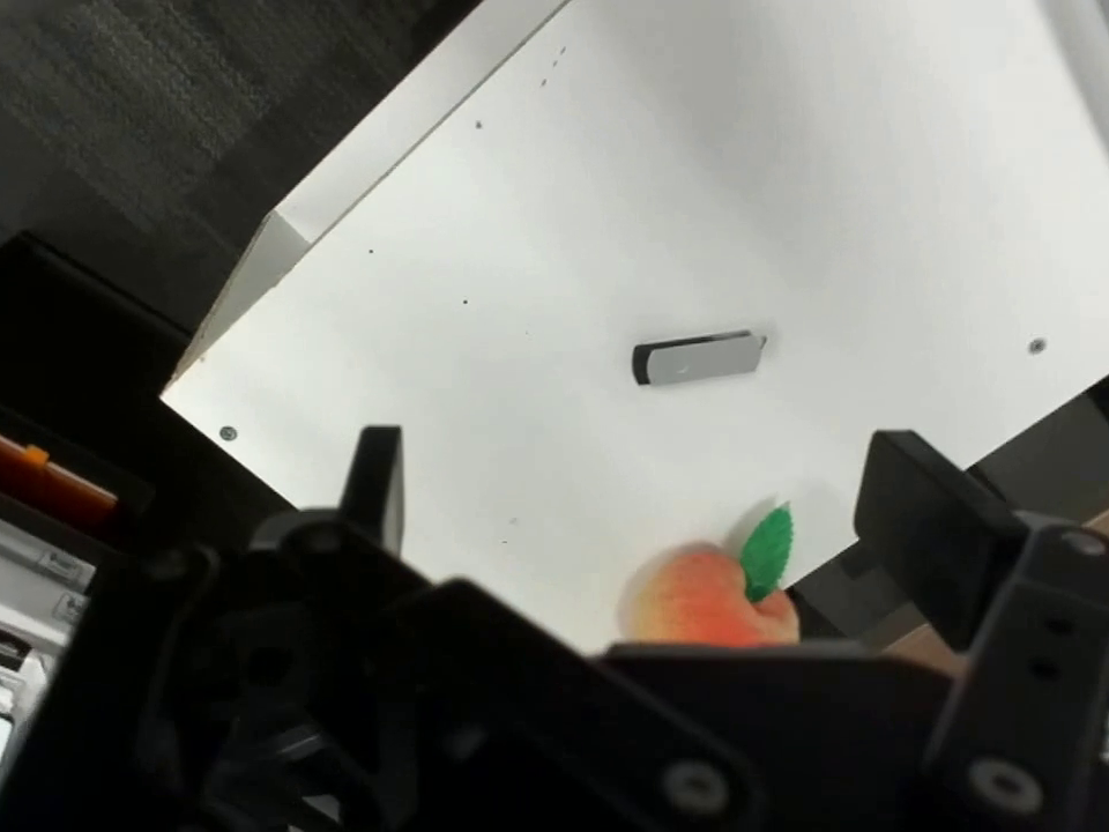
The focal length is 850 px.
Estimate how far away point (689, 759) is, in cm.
6.9
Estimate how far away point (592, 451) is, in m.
0.40
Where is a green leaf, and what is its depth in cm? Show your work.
Location: (771, 544)
Edge pixels: (749, 601), (781, 507)
Size in pixels = √((781 − 749)² + (601 − 507)²) = 99 px
Actual size ≈ 4.7 cm
Depth = focal length × actual size ÷ size in pixels = 850 × 4.7 ÷ 99 = 40.4 cm
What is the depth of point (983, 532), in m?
0.12
